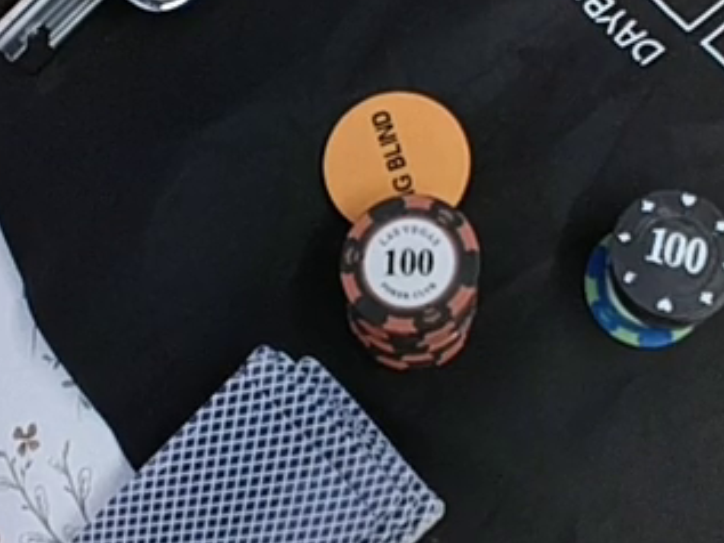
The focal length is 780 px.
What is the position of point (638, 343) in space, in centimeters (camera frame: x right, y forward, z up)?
(8.4, 22.7, -2.2)

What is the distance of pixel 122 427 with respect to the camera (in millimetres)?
252

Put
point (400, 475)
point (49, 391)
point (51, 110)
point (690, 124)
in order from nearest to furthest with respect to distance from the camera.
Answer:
point (400, 475)
point (690, 124)
point (49, 391)
point (51, 110)

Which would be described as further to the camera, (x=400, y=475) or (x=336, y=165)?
(x=336, y=165)

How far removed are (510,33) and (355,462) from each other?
155 millimetres

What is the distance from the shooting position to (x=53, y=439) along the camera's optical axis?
0.26 meters

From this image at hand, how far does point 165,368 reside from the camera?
253 millimetres

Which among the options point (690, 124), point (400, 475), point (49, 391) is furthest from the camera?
point (49, 391)

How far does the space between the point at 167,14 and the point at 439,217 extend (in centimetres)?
15.0

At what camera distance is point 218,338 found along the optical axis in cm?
25.3

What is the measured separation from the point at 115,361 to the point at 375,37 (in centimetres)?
14.6

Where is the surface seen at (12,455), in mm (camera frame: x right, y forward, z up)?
(-129, 263, -68)

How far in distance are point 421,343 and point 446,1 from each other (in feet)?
0.42

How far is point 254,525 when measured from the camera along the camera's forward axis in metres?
0.22

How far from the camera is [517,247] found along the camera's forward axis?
0.24m

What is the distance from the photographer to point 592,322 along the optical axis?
234 millimetres

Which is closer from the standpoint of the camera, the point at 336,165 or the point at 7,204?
the point at 336,165

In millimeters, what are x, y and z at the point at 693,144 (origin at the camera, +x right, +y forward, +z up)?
(110, 240, 42)

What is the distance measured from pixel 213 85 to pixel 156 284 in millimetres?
76

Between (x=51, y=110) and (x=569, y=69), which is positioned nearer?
(x=569, y=69)

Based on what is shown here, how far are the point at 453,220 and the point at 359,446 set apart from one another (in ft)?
0.23

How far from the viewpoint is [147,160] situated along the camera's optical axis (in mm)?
275

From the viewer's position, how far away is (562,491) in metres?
0.22
